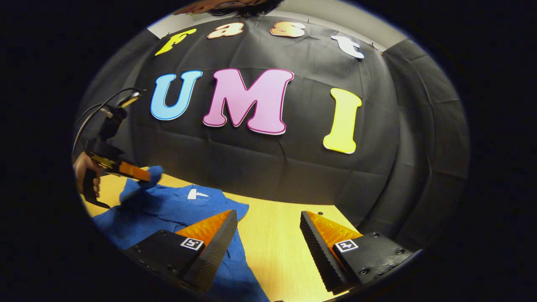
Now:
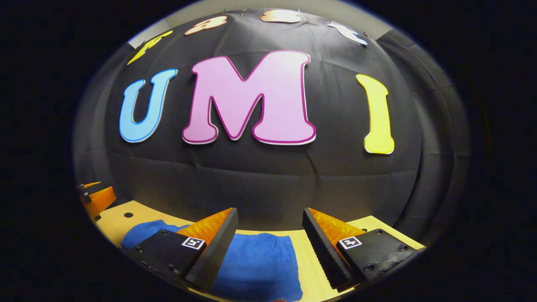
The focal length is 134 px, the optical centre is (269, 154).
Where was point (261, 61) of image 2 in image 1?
[259, 77]
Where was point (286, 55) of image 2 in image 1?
[277, 73]
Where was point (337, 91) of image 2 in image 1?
[309, 101]
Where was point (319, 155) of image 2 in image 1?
[287, 144]
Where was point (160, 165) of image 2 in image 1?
[182, 138]
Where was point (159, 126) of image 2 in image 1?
[186, 111]
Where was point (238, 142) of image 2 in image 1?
[237, 128]
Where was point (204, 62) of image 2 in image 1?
[222, 71]
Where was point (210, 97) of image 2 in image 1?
[224, 98]
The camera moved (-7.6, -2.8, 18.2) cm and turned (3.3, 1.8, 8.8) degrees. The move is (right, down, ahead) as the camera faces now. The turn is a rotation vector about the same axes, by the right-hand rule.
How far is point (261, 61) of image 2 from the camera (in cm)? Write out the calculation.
Same point in image 1: (259, 77)
Lens distortion: too large to triangulate
Estimated depth ≈ 26.6 cm
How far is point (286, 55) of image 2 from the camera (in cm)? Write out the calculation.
Same point in image 1: (277, 73)
Lens distortion: too large to triangulate
Estimated depth ≈ 26.5 cm
